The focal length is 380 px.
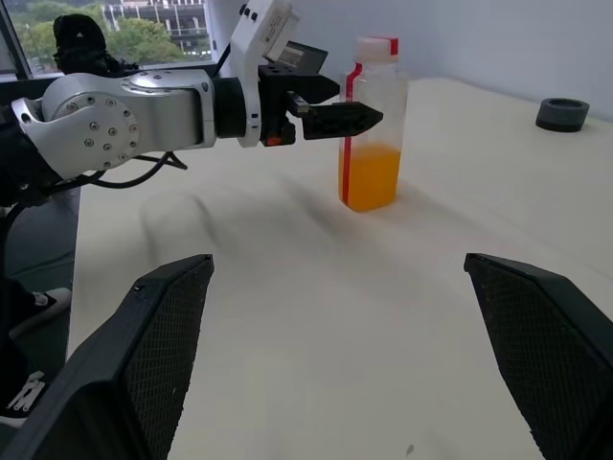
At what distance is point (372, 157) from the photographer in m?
0.352

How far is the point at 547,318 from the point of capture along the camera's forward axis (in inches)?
2.79

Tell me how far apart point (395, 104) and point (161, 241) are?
24.9 centimetres

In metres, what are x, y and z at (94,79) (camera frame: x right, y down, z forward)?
(-0.147, -0.110, 0.266)

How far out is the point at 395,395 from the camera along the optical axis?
0.216 meters

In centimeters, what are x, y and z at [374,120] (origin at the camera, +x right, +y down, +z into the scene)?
(6.5, -9.8, 32.7)

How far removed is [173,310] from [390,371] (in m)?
0.187

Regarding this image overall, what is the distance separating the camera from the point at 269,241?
0.350 metres

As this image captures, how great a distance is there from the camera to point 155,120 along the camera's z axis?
27.8cm

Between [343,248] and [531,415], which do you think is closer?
[531,415]

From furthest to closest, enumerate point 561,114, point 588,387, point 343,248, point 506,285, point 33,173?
point 561,114 > point 343,248 > point 33,173 > point 506,285 > point 588,387

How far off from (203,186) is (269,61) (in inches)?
7.96

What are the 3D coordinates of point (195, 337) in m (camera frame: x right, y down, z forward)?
(-0.024, 0.024, 0.087)

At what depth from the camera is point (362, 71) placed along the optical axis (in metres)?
0.313

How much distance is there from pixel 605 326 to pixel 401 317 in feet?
0.677

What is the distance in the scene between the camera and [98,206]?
420mm

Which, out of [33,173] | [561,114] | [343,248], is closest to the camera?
[33,173]

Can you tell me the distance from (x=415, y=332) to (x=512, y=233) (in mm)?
166

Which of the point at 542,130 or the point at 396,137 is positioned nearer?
the point at 396,137

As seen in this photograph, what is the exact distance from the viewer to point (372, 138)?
34.0cm

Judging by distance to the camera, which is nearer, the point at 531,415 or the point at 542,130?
the point at 531,415

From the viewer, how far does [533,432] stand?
0.075 metres

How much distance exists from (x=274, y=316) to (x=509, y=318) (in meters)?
0.203
